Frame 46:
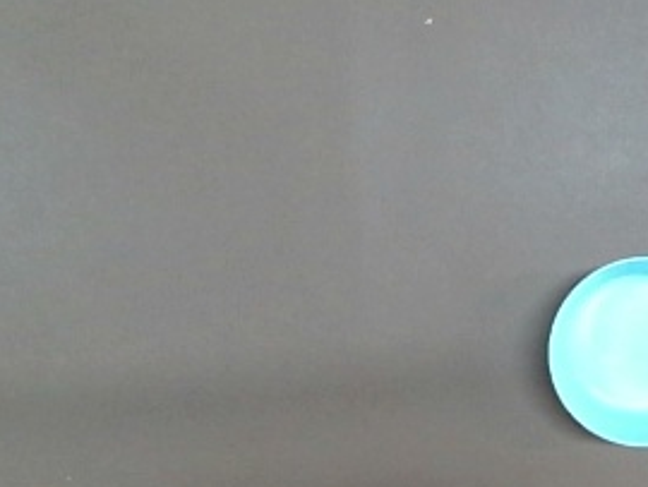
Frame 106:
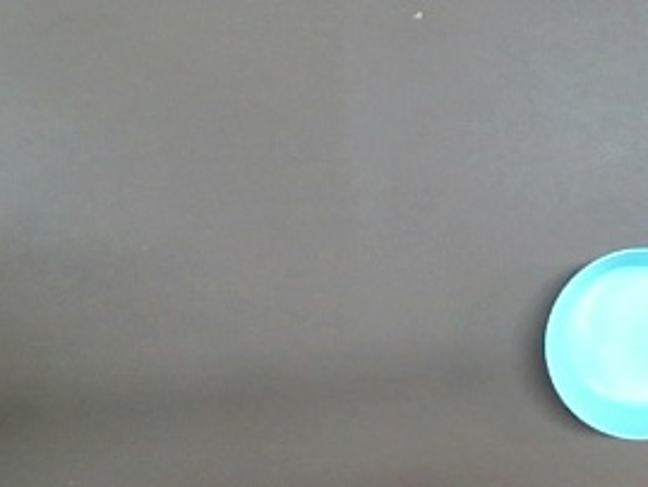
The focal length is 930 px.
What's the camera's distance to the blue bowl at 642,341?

581 mm

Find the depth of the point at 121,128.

655 mm

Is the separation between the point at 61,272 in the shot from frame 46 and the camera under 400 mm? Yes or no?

no

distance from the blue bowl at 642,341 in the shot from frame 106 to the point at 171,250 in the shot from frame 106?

317 mm

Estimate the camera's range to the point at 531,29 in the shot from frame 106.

593 mm

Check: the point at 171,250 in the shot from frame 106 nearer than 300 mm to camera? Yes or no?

no

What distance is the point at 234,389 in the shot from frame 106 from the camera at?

644 mm

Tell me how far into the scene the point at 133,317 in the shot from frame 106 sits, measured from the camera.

658 mm

